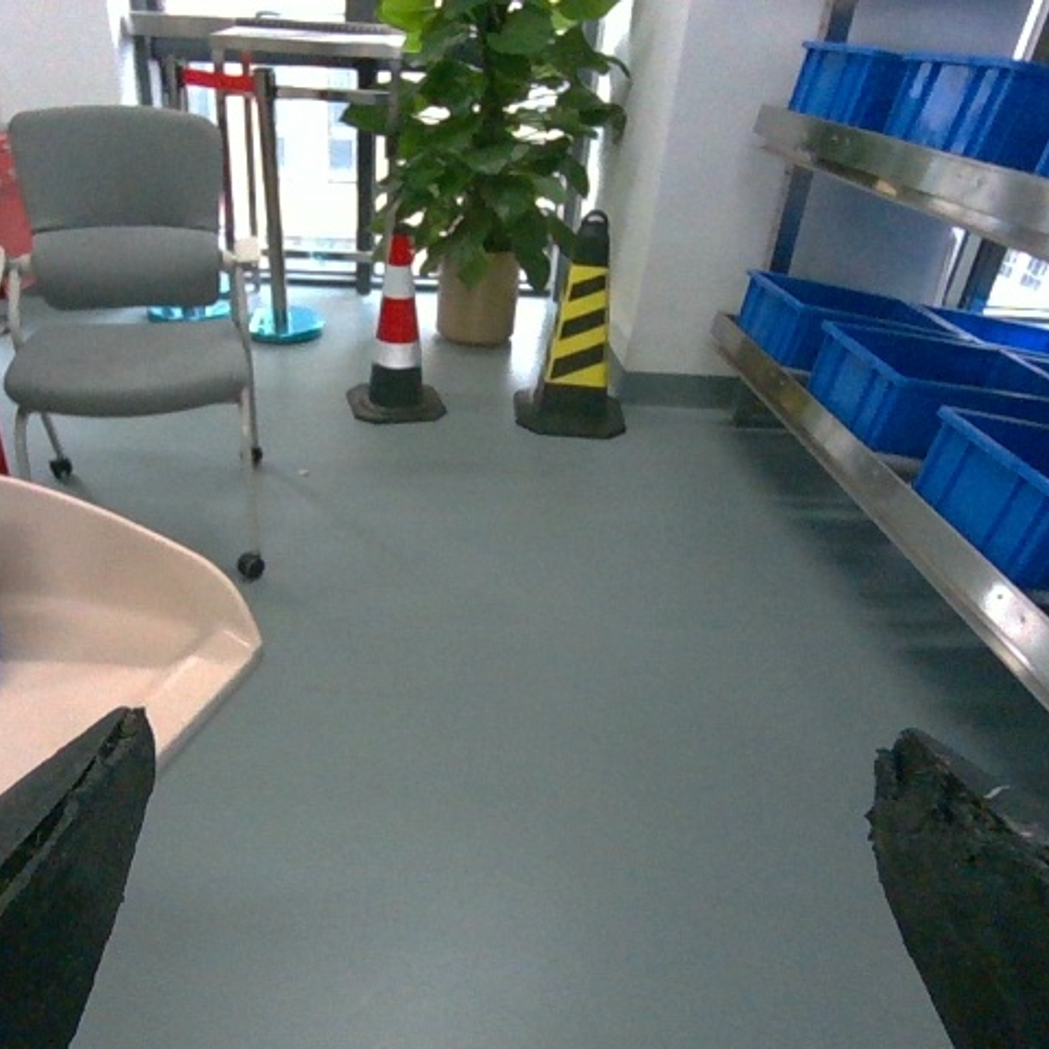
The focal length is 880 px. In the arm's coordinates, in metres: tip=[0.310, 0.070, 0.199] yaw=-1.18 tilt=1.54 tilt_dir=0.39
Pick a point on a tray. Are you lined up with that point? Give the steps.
Tray: pixel (46, 637)
Where the gripper would land, going straight down: below the picture
Gap right in the picture ≈ -0.156 m
Gap up in the picture ≈ 0.188 m
Picture right, in the arm's axes = (cos(yaw), sin(yaw)) = (cos(-1.18), sin(-1.18)) = (0.381, -0.925)
Picture up, in the arm's axes = (-sin(yaw), cos(yaw)) = (0.925, 0.381)
Move = gap right × picture right + gap up × picture up = -0.156 × (0.381, -0.925) + 0.188 × (0.925, 0.381) = (0.114, 0.216) m
Target = tip + move = (0.310, 0.070) + (0.114, 0.216) = (0.424, 0.286) m
Length of the move = √(0.114² + 0.216²) = 0.244 m
Lined up (within 0.02 m)? 0.244 ≥ 0.02, so no
